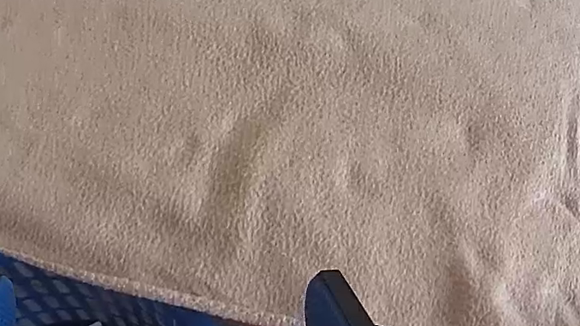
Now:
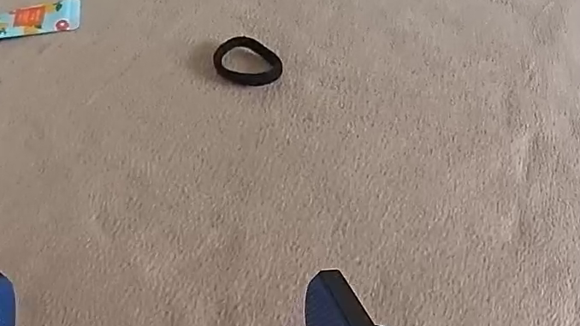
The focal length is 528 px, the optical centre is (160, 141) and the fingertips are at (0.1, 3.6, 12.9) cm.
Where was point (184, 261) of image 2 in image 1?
out of view
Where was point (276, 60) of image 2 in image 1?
out of view
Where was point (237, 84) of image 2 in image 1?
out of view
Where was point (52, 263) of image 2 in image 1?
out of view
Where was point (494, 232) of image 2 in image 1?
out of view
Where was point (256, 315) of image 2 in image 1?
[327, 20]
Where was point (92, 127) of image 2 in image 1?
out of view
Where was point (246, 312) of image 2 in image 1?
[319, 17]
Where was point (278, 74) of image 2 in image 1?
out of view
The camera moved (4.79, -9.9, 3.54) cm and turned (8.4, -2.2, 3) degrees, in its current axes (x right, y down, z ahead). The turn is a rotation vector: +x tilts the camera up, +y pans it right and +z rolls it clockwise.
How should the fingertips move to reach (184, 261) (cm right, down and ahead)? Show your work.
In image 1: out of view, so can't triangulate
Estimated depth ≈ 23.1 cm
Right of the camera ≈ 1.1 cm
Down from the camera ≈ 5.4 cm
Offset = (right, down, depth) − fingertips = (1.1, 5.4, 23.1) − (0.1, 3.6, 12.9) = (1.0, 1.8, 10.2) cm
Between the fingers? no
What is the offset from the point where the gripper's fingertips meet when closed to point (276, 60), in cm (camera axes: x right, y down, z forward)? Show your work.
In image 1: out of view, so can't triangulate
Estimated depth ≈ 29.3 cm
Right of the camera ≈ 6.6 cm
Down from the camera ≈ -4.6 cm
Offset = (right, down, depth) − fingertips = (6.6, -4.6, 29.3) − (0.1, 3.6, 12.9) = (6.5, -8.2, 16.4) cm
Between the fingers? no
